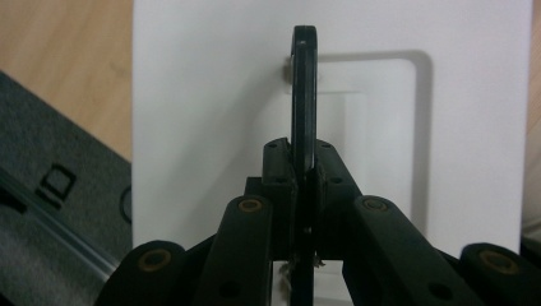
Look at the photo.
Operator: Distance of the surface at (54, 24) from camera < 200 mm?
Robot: nope
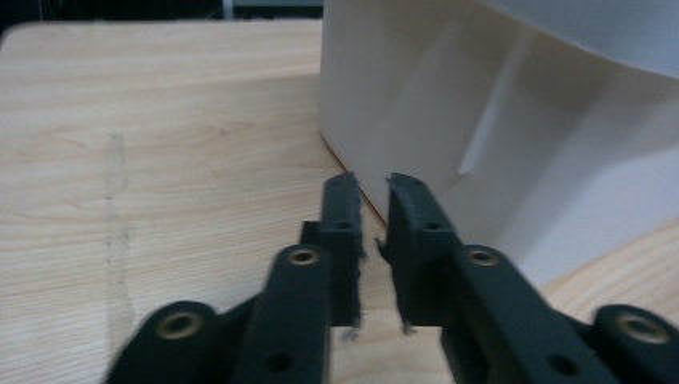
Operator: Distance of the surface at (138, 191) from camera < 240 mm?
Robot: yep
